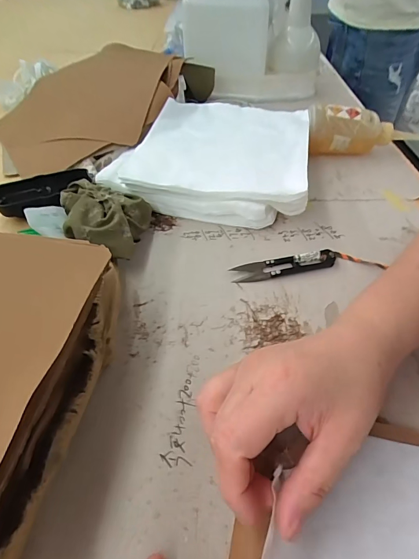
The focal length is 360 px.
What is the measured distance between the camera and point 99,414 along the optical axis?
249 mm

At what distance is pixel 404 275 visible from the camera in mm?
265

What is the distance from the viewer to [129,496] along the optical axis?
21.5 centimetres

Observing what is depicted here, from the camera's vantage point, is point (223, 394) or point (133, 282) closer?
point (223, 394)

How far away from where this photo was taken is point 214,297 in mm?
331

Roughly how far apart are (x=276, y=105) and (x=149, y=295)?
1.785 feet

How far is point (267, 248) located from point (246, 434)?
0.235 m

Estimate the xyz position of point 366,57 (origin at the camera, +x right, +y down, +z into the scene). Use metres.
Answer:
(0.446, -0.632, 1.034)

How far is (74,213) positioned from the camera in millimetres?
338

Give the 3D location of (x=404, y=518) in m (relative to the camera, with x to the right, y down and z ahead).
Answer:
(0.110, 0.136, 0.205)

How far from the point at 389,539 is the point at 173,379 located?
0.527ft

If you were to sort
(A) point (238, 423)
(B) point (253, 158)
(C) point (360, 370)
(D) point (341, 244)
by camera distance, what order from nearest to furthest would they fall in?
(A) point (238, 423) → (C) point (360, 370) → (D) point (341, 244) → (B) point (253, 158)

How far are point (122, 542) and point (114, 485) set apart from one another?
0.030 m

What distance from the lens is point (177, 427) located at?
24.5 centimetres

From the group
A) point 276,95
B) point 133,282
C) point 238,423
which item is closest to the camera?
point 238,423

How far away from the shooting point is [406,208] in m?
0.435

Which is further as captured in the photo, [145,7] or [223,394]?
[145,7]

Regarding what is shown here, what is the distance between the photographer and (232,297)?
33.2 centimetres

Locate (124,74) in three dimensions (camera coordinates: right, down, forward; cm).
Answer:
(-14.0, -33.7, 59.5)

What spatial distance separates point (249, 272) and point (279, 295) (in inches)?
1.50

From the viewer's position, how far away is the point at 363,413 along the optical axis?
192 mm

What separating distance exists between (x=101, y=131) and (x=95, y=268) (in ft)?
1.708

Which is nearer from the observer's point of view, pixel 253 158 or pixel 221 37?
pixel 253 158
